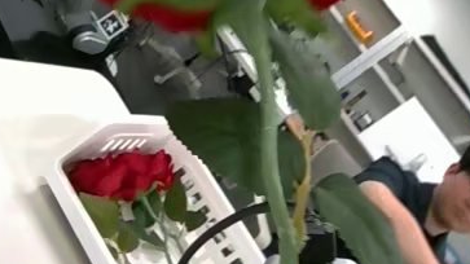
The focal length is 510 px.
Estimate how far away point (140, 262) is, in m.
0.71
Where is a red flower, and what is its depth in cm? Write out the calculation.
Position in the image: (127, 177)
Opposite edges: (120, 154), (124, 198)
Size in pixels = √((124 − 120)² + (198 − 154)²) = 44 px
Actual size ≈ 6.1 cm
Distance from the camera = focal length × actual size ÷ size in pixels = 510 × 6.1 ÷ 44 = 70.7 cm
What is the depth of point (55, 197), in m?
0.66
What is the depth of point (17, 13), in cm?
213.0
